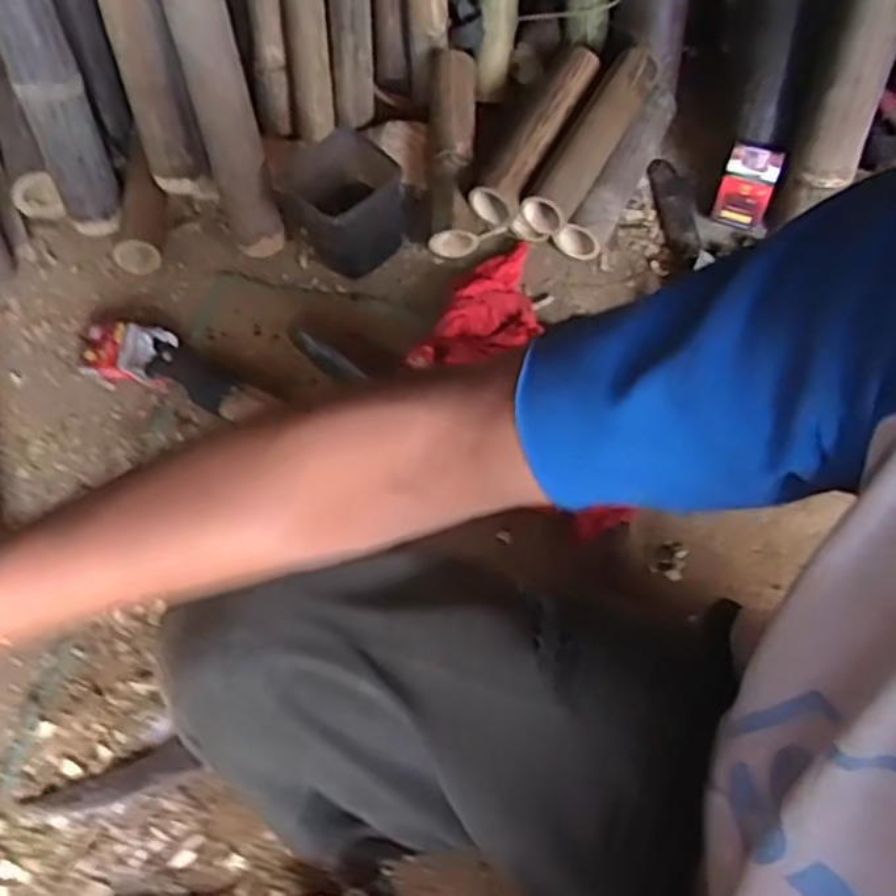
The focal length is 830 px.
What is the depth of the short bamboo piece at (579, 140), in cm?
99.5
